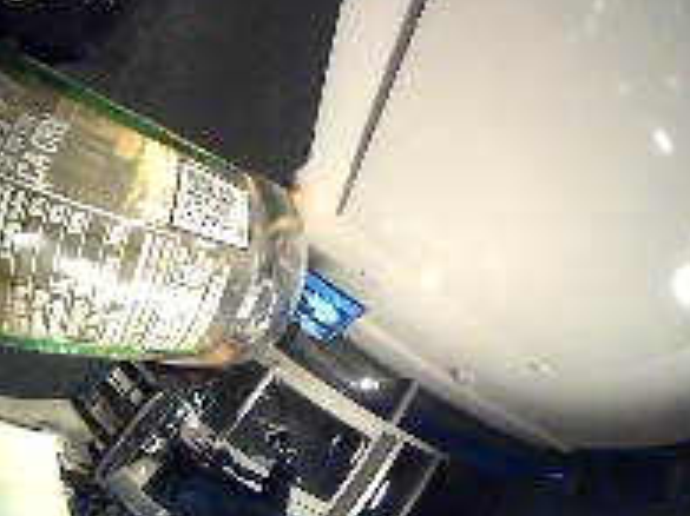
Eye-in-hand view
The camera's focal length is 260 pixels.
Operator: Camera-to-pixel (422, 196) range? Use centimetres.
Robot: roughly 70.0 centimetres
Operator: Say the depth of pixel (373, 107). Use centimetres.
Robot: roughly 55.9 centimetres
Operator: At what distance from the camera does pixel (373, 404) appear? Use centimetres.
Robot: roughly 319.9 centimetres
